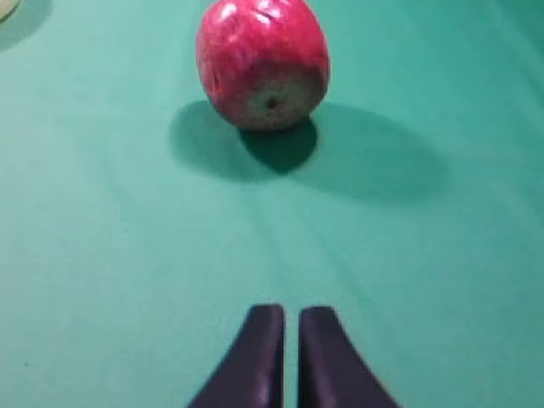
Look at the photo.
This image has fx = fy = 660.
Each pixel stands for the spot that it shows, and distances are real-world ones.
line length pixel (467,156) to pixel (401,289):
4.6 inches
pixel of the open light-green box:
not in view
